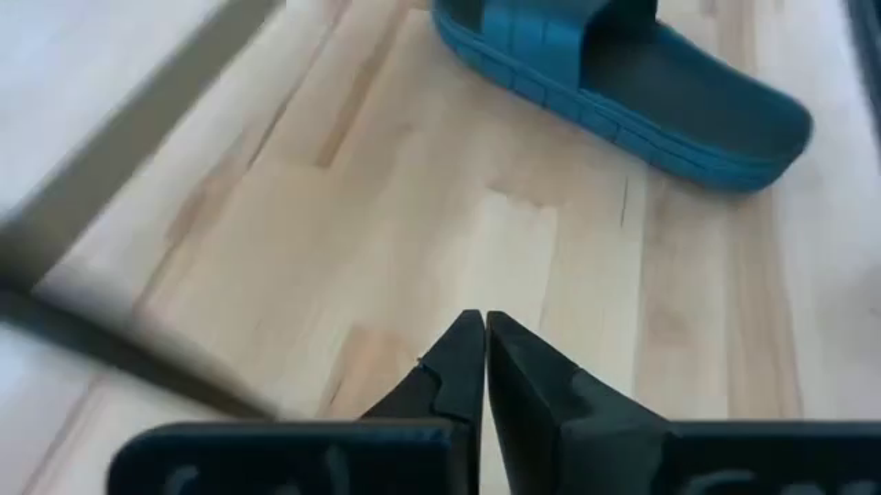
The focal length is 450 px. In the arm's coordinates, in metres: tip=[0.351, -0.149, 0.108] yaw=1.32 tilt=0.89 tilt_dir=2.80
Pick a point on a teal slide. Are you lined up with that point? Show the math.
Teal slide: pixel (545, 41)
Going straight down, the gripper lands at: (442, 411)
Gap right in the picture ≈ 0.050 m
Gap up in the picture ≈ 0.180 m
Picture right, in the arm's axes = (cos(yaw), sin(yaw)) = (cos(1.32), sin(1.32)) = (0.248, 0.969)
Picture up, in the arm's axes = (-sin(yaw), cos(yaw)) = (-0.969, 0.248)
Move = gap right × picture right + gap up × picture up = 0.050 × (0.248, 0.969) + 0.180 × (-0.969, 0.248) = (-0.162, 0.093) m
Target = tip + move = (0.351, -0.149) + (-0.162, 0.093) = (0.189, -0.056) m
Distance to move = √((-0.162)² + 0.093²) = 0.187 m
Lined up (within 0.02 m)? 0.187 ≥ 0.02, so no
